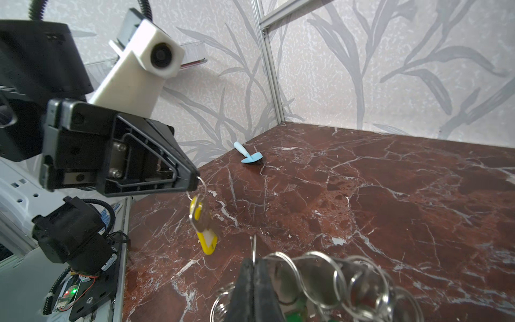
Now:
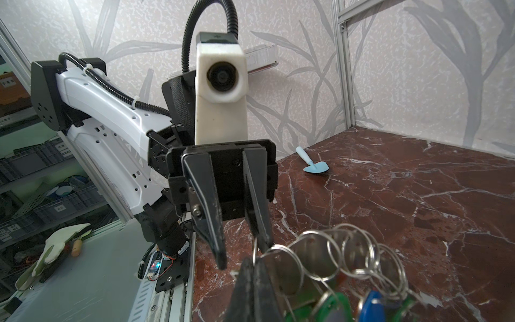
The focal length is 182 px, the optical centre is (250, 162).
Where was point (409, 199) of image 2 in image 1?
[323, 171]
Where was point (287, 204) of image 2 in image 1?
[227, 194]
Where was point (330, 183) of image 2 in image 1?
[264, 169]
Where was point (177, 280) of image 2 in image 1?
[101, 299]
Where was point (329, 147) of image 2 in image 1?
[263, 140]
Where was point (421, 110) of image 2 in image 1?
[328, 103]
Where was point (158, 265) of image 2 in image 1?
[75, 290]
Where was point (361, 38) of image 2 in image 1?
[279, 44]
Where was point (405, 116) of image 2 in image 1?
[318, 109]
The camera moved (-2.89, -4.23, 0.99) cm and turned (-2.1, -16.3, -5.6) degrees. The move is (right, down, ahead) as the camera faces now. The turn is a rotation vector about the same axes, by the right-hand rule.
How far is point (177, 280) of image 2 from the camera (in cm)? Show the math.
Same point in image 1: (101, 299)
Lens distortion: small, but non-square pixels can throw off triangulation
Depth ≈ 38.1 cm
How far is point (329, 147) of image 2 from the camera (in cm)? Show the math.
Same point in image 1: (263, 140)
Lens distortion: small
Corrected for the turn = (263, 140) rotated by (2.1, 16.3, 5.6) degrees = (320, 136)
Shift in y = 136 − 147 = -11 px
Pixels from centre = 136 − 162 = -26 px
Depth = (focal length × move down − pixels from centre × move ahead) ÷ shift = (182 × (-4.23) − (-26) × 0.99) ÷ (-11) = (-769.86 − (-25.74)) ÷ (-11) = -744.12 ÷ (-11) = 67.6 cm
